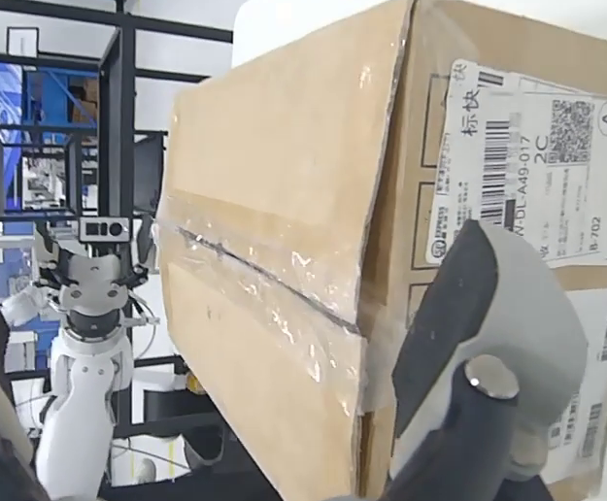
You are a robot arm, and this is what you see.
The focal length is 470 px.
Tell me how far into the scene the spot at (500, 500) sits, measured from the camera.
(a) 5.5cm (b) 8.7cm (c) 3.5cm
(b)
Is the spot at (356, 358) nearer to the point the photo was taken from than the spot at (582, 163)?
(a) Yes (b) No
(a)
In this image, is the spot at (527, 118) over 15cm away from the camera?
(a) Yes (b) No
(a)
